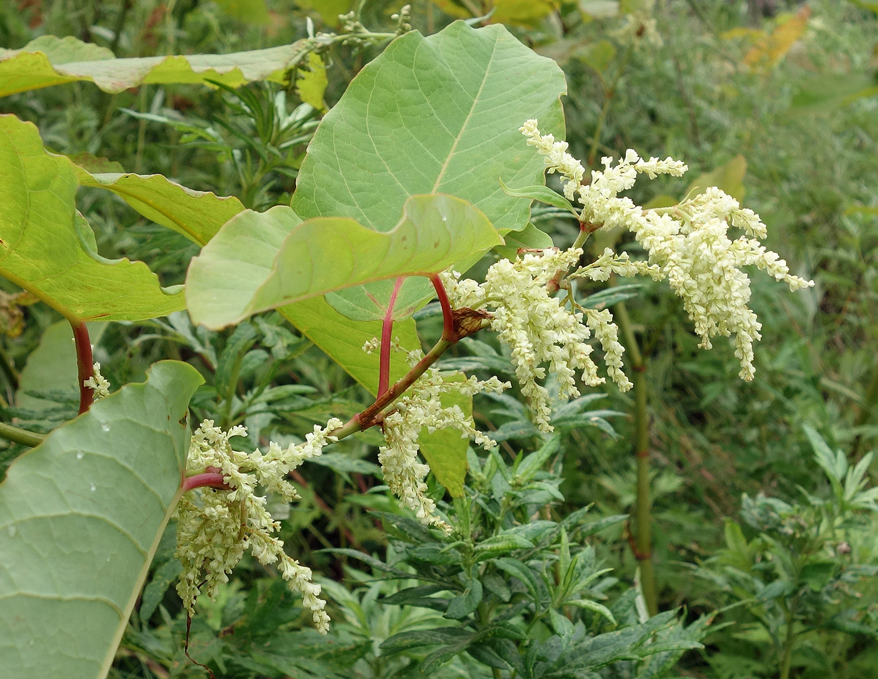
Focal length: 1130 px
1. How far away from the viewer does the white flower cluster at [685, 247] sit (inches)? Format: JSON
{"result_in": 12.0}
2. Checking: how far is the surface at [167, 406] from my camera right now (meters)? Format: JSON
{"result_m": 0.308}
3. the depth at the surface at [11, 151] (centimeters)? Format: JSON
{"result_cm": 29.8}
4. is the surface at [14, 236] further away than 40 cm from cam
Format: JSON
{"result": false}
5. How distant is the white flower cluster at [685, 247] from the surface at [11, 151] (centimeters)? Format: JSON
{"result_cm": 18.0}
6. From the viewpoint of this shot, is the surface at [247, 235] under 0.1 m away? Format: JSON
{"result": false}
